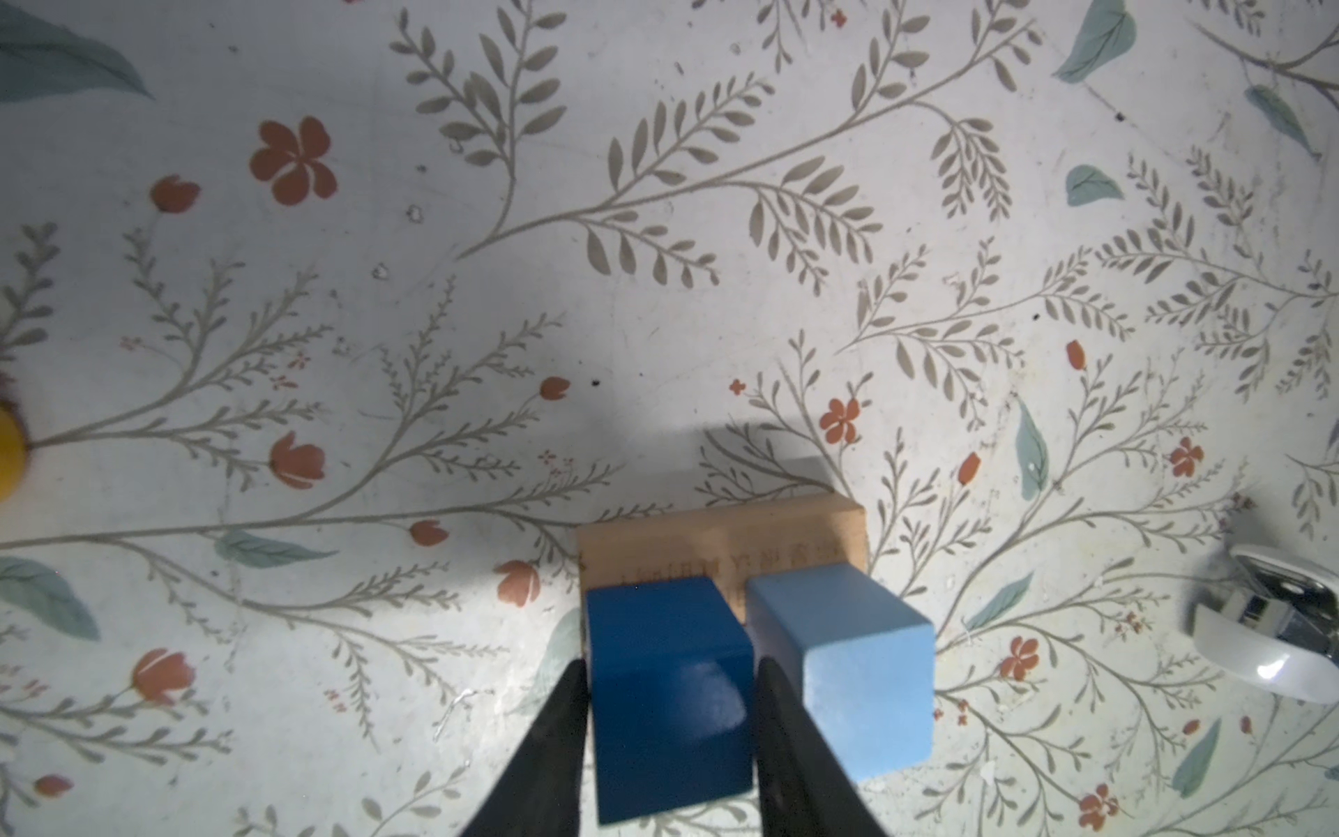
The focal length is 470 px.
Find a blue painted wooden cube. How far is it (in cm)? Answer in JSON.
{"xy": [671, 649], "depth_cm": 8.6}
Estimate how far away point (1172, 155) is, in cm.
15.1
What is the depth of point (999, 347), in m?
0.144
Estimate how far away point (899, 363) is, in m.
0.137
